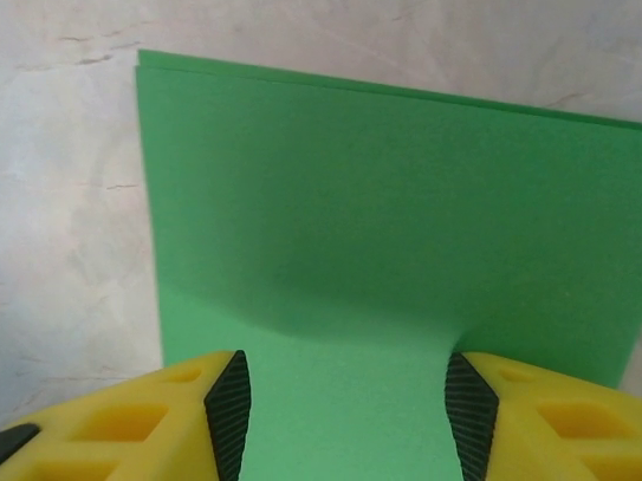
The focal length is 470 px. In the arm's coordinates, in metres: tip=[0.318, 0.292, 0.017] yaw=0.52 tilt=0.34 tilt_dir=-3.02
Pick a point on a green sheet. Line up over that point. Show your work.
Green sheet: pixel (355, 232)
Spot straight below the gripper: (358, 357)
Offset right in the picture ≈ 0.000 m
Offset up in the picture ≈ 0.029 m
Picture right, in the arm's axes = (cos(yaw), sin(yaw)) = (cos(0.52), sin(0.52)) = (0.868, 0.497)
Picture up, in the arm's axes = (-sin(yaw), cos(yaw)) = (-0.497, 0.868)
Move = offset right · picture right + offset up · picture up = 0.000 · (0.868, 0.497) + 0.029 · (-0.497, 0.868) = (-0.014, 0.025) m
Target = tip + move = (0.318, 0.292) + (-0.014, 0.025) = (0.304, 0.317) m
Length of the move = √((-0.014)² + 0.025²) = 0.029 m
Already lined up (within 0.02 m)? 0.029 ≥ 0.02, so no
